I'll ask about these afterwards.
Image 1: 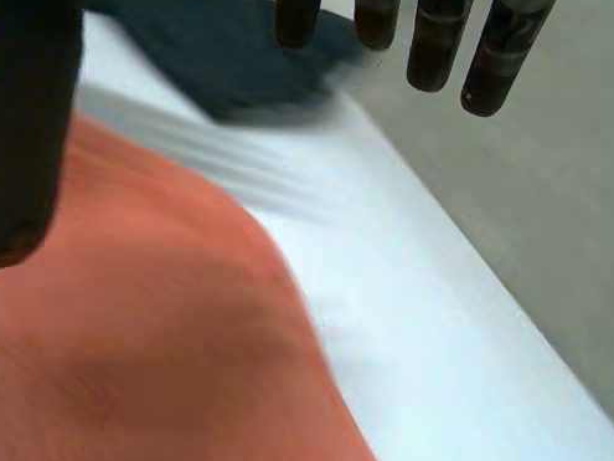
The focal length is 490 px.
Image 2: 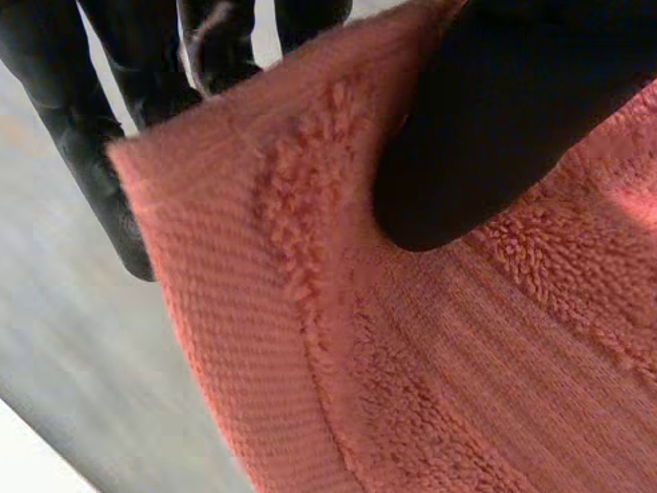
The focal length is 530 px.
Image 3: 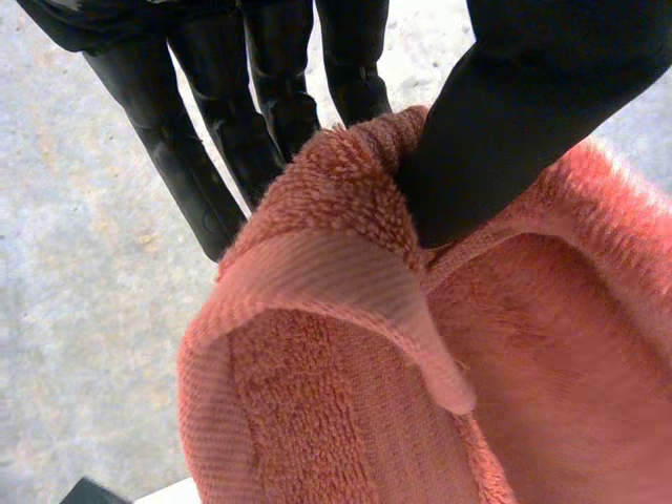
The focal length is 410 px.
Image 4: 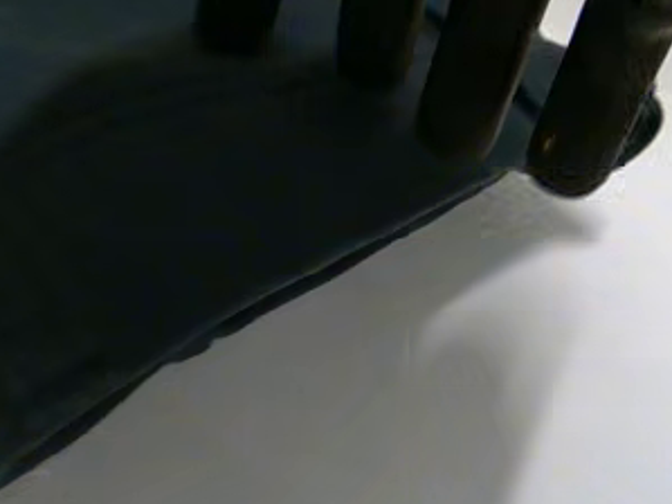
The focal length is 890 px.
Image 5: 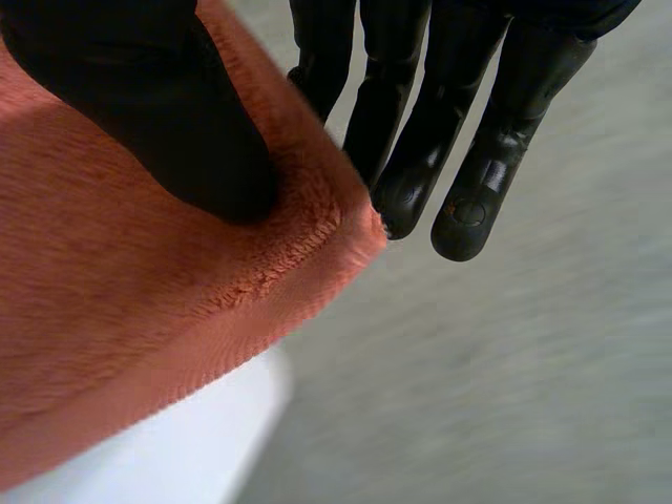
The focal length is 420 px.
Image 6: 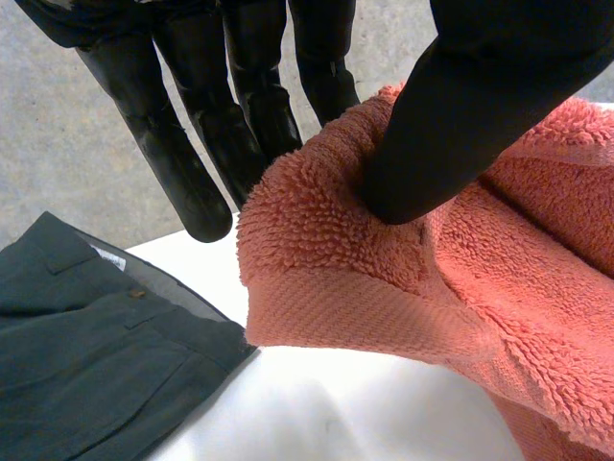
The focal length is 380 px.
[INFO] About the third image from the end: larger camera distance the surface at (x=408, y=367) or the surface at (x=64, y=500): The surface at (x=408, y=367)
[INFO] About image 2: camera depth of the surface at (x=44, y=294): 55.7 centimetres
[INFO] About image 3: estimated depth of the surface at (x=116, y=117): 66.8 centimetres
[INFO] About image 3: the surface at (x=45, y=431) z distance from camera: 64.1 centimetres
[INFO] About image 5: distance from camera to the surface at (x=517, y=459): 60.7 centimetres
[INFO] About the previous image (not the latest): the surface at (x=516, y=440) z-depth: 60.1 centimetres
